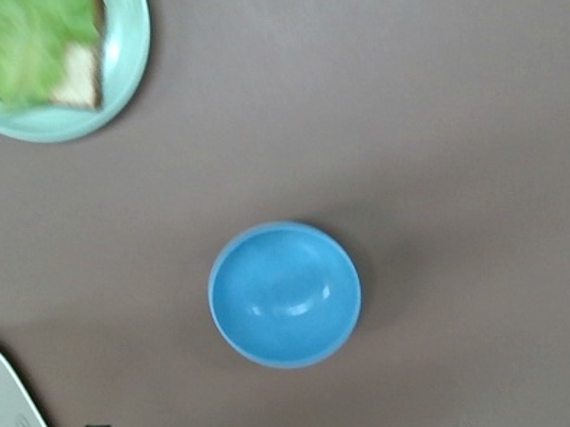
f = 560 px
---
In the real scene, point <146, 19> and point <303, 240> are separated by two hundred thirty-three millimetres, point to point.
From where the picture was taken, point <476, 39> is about four hundred ninety-two millimetres away.
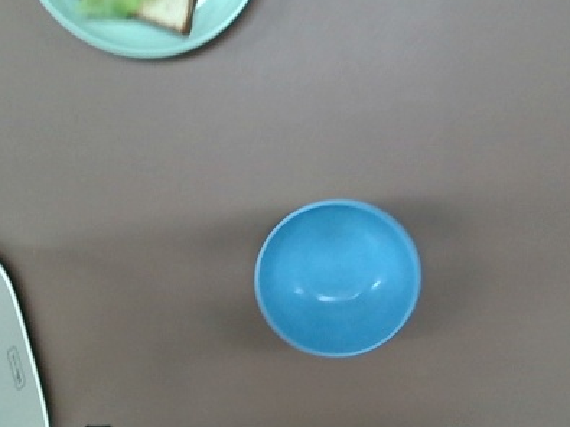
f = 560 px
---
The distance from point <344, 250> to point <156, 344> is one hundred ninety-nine millimetres.
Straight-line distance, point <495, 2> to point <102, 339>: four hundred sixty millimetres.
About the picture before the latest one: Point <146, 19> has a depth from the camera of four hundred eighty-one millimetres.
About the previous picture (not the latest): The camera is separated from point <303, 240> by five hundred fourteen millimetres.
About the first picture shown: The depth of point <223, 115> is five hundred seventeen millimetres.
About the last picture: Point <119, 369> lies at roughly five hundred thirty-six millimetres from the camera.
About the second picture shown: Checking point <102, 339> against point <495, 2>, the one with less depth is point <495, 2>.
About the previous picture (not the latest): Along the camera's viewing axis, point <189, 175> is five hundred thirty millimetres out.
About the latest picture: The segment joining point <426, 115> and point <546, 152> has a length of one hundred eleven millimetres.
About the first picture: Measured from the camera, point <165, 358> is five hundred seventy millimetres away.
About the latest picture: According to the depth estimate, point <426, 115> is four hundred seventy-eight millimetres from the camera.
